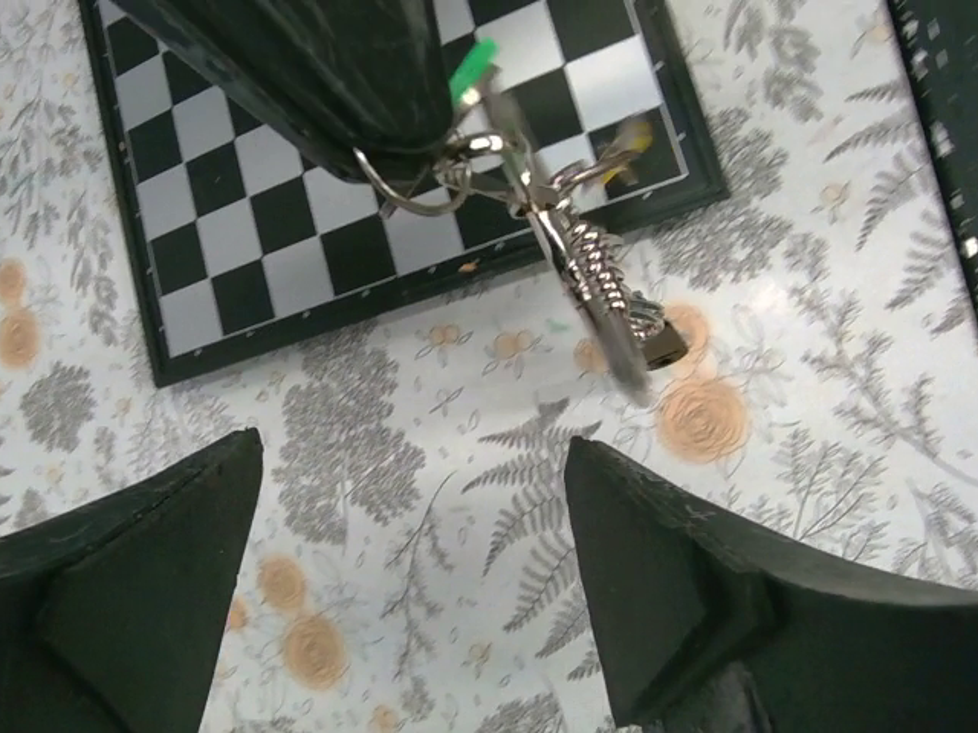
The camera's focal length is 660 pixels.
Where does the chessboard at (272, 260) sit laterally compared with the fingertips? 7.7 centimetres left
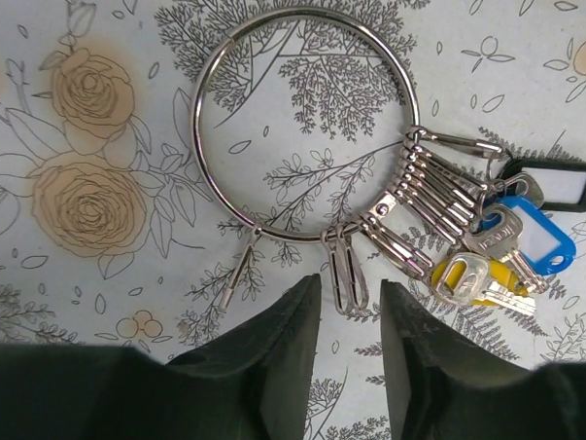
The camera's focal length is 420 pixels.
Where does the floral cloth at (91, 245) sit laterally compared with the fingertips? 9.7 centimetres left
